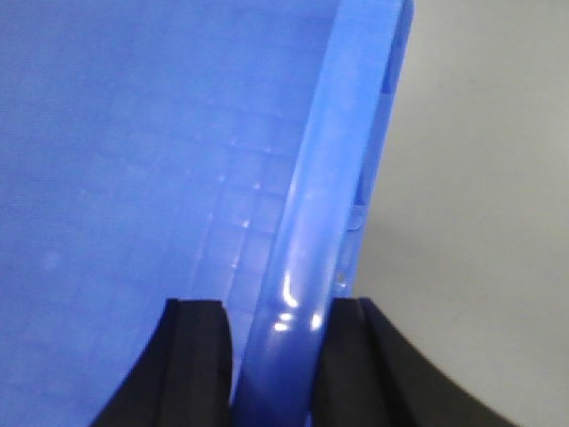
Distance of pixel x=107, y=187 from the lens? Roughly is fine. The estimated depth of pixel x=107, y=187 from the camera is 29 cm.
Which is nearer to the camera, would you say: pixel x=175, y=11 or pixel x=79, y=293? For pixel x=175, y=11 versus pixel x=79, y=293, closer to the camera is pixel x=79, y=293.
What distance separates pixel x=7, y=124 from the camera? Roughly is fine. The image puts pixel x=7, y=124 at a depth of 31 cm.
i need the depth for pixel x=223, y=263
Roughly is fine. Pixel x=223, y=263 appears at a camera distance of 26 cm.
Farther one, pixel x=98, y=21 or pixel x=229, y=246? For pixel x=98, y=21 versus pixel x=229, y=246, the deeper object is pixel x=98, y=21.
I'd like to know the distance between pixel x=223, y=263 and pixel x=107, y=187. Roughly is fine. Straight-line distance, pixel x=223, y=263 to pixel x=107, y=187: 8 cm.
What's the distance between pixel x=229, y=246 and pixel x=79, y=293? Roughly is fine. As the crow flies, pixel x=229, y=246 to pixel x=79, y=293 is 8 cm.
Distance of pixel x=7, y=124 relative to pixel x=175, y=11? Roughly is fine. In the real scene, pixel x=175, y=11 and pixel x=7, y=124 are separated by 12 cm, point to point.
